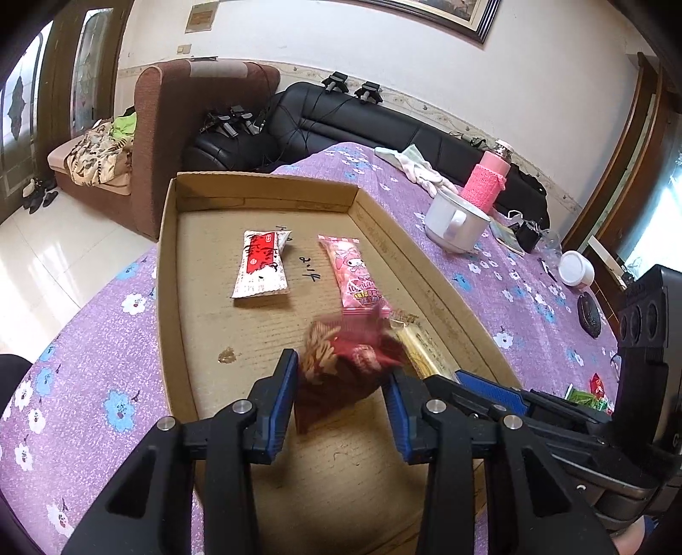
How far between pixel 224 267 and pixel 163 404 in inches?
4.31

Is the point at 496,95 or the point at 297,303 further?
the point at 496,95

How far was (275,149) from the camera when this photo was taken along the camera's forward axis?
1270 millimetres

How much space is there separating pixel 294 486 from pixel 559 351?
369 millimetres

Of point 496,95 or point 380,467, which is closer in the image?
point 380,467

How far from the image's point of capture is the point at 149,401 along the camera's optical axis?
10.5 centimetres

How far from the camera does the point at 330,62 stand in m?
1.219

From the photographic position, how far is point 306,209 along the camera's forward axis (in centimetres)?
27.9

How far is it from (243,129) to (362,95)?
27.63 inches

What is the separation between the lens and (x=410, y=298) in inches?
9.35

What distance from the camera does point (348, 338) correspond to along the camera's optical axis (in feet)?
0.292

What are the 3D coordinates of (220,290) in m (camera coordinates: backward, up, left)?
(-0.169, -0.002, 0.082)

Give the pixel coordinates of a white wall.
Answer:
(383, 46)

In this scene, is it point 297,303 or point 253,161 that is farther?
point 253,161

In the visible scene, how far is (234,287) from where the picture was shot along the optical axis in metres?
0.169

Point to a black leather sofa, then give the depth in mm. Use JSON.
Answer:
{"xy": [350, 124], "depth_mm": 1250}

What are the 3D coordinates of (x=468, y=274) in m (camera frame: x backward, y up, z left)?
(-0.311, 0.016, -0.168)

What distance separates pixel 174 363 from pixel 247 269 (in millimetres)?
86

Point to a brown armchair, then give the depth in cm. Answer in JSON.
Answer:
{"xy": [170, 111], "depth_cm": 74.0}

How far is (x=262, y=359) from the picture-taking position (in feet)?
0.481
